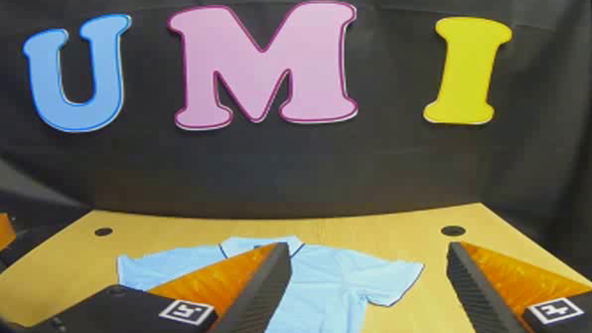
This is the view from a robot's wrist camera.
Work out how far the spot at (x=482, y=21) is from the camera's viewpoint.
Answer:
Roughly 21.7 in.
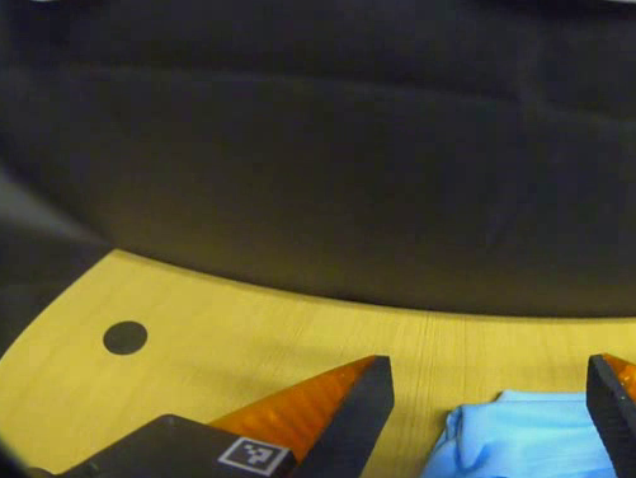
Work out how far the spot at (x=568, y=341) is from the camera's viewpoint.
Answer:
Roughly 12.5 in.
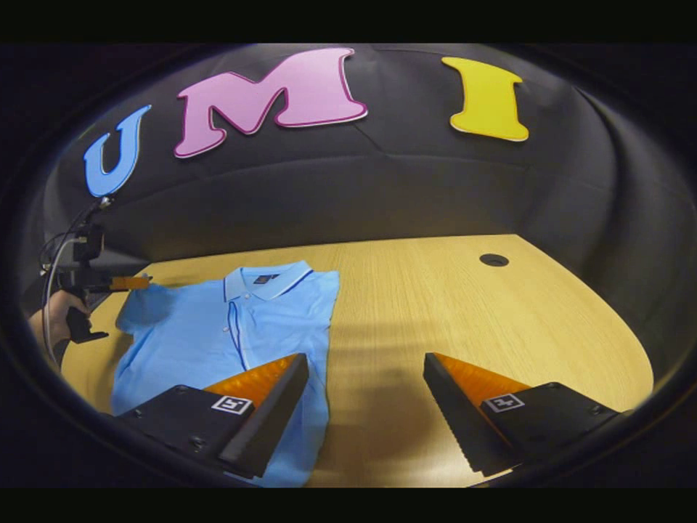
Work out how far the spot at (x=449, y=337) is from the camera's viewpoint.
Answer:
Roughly 9.6 in.
